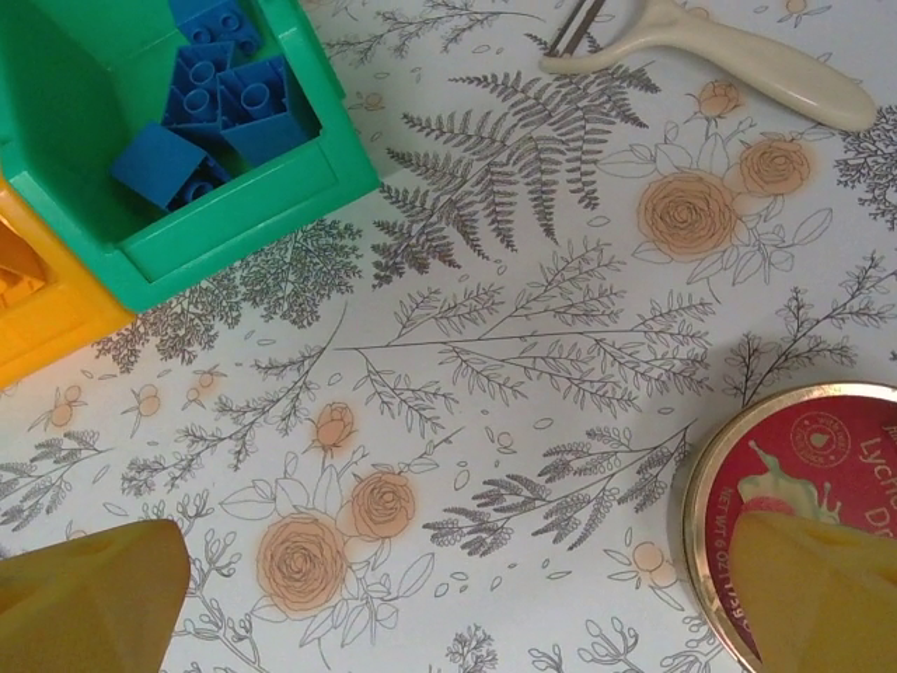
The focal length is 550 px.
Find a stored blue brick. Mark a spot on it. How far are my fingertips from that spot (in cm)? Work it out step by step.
Where the fingertips would meet: pixel (459, 544), depth ≈ 9.3 cm
Stored blue brick: pixel (163, 167), depth ≈ 24.1 cm
Forward = object depth - fingertip depth = 24.1 - 9.3 = 14.8 cm
Right of the fingertips ≈ -13.0 cm
Down from the fingertips ≈ -11.0 cm
Total distance = √(forward² + right² + down²) = √(14.8² + (-13.0)² + (-11.0)²) = 22.6 cm
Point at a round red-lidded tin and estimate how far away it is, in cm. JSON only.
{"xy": [810, 452], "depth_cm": 16.4}
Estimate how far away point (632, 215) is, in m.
0.234
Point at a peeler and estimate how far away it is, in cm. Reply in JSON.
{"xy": [779, 70], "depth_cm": 22.0}
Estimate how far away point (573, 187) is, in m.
0.242
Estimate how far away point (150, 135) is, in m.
0.247
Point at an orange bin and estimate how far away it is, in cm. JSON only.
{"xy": [58, 309], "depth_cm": 22.5}
